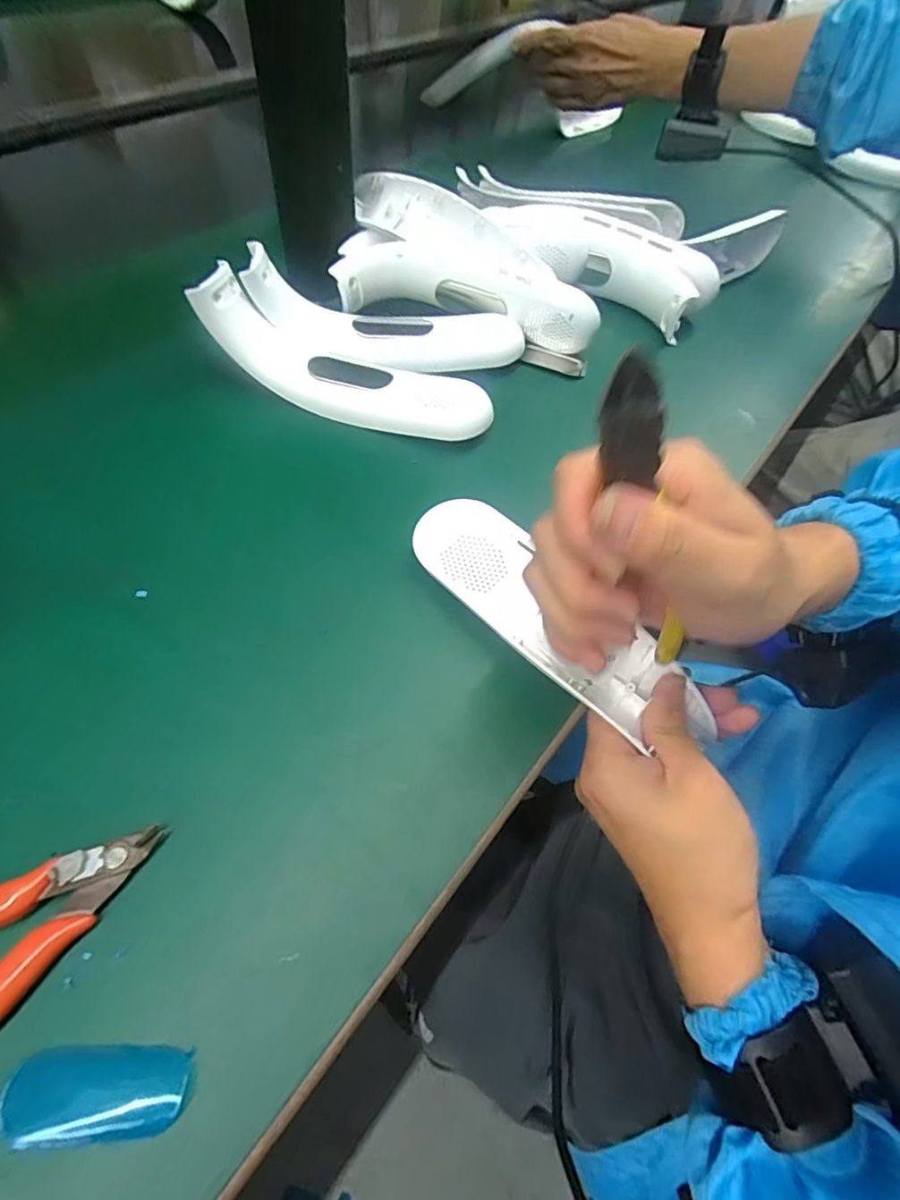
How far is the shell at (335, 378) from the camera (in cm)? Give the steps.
Opposite edges: (184, 291), (480, 436)
True size ≈ 21.6 cm
Apparent size = √((480 - 184)² + (436 - 291)²) = 330 px
Focal length ≈ 540 px
Depth = focal length · true size / apparent size = 540 · 21.6 / 330 = 35.3 cm
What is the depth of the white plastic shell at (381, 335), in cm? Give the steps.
Opposite edges: (239, 274), (520, 359)
True size ≈ 20.7 cm
Apparent size = √((520 - 239)² + (359 - 274)²) = 294 px
Depth = focal length · true size / apparent size = 540 · 20.7 / 294 = 38.0 cm
